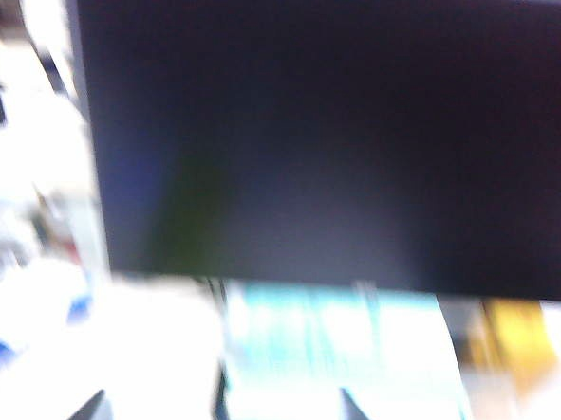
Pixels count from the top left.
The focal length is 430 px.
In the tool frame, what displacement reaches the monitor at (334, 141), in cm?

right by 5.8 centimeters; down by 3.6 centimeters; forward by 25.3 centimeters

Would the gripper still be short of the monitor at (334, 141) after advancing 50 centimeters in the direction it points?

nope

